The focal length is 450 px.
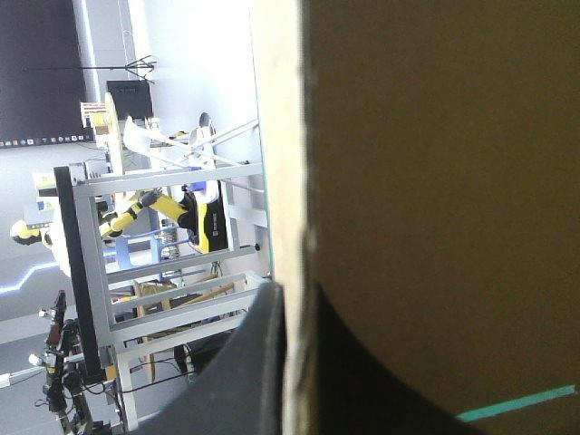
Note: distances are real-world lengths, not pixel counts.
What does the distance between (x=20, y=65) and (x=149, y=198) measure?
177.7 centimetres

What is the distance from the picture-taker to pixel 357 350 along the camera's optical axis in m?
0.082

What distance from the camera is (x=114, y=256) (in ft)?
11.784

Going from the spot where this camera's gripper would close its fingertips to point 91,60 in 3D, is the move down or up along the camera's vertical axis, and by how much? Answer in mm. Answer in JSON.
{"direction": "up", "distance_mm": 1215}

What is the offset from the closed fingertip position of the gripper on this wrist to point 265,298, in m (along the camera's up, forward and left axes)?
(0.008, -0.016, 0.007)

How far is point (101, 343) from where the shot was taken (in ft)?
4.761

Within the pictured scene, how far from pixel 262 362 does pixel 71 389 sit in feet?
5.607

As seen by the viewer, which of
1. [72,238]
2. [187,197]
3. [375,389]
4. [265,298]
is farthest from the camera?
[187,197]

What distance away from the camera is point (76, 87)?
12.850 ft

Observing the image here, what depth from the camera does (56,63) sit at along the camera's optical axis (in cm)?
382.0

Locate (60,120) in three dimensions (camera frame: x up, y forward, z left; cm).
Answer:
(63.7, 387.2, 193.5)

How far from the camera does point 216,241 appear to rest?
3028mm

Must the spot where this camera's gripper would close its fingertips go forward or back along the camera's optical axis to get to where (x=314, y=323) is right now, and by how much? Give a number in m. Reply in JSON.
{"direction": "back", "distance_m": 0.029}

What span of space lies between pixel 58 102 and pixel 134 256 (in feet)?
4.839

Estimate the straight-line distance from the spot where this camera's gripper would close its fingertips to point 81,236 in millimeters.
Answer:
1424

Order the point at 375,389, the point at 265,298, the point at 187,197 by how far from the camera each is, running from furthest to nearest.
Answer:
1. the point at 187,197
2. the point at 265,298
3. the point at 375,389

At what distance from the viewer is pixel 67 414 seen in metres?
1.525

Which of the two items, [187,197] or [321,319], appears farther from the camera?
[187,197]

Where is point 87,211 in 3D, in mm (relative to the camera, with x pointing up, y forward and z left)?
(-51, 1396, 615)

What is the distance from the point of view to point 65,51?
3.848 meters

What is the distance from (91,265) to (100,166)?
2.618 m

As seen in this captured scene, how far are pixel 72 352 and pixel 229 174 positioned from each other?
83.6 cm

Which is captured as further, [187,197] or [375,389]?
[187,197]

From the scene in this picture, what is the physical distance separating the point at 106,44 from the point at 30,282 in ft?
7.232

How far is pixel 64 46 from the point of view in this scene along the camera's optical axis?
12.597ft

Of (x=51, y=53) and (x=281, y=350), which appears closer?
(x=281, y=350)

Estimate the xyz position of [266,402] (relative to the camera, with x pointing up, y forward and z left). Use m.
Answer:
(-0.030, 0.066, 0.003)
